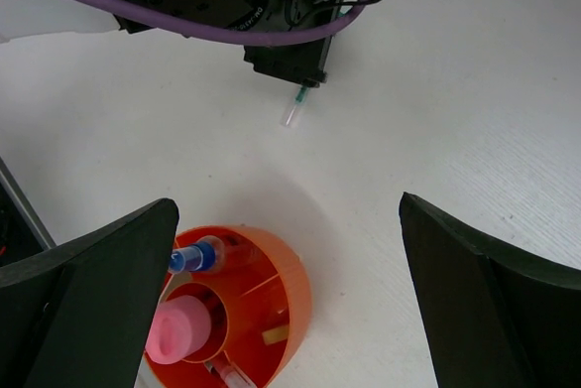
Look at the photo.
To sit at the horizontal centre of the frame, the pink tube near (177, 330) should move right.
The tan eraser block near (272, 336) is, relative to the gripper in this image, on the left.
Relative to the blue cap near (195, 258), the pink tube near (177, 330) is, in the camera's directions, 0.01 m left, 0.05 m down and 0.02 m back.
The answer for where the blue cap near (195, 258) is vertically in the image relative to the tan eraser block near (272, 336) is up.
